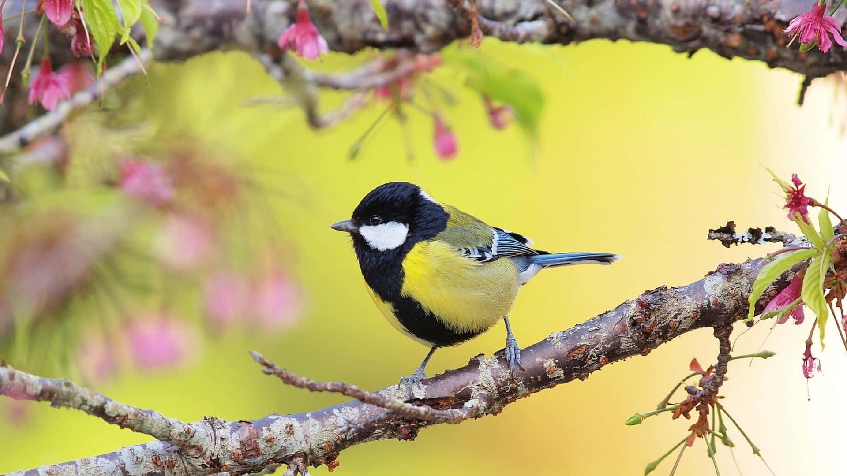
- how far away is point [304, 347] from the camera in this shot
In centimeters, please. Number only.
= 84.1
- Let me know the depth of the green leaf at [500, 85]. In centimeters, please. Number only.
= 57.4
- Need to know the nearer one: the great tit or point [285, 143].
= great tit
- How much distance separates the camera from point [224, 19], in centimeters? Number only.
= 55.4
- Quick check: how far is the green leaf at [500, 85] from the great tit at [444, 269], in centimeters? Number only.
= 9.4
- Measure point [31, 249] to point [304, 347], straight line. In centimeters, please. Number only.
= 27.3
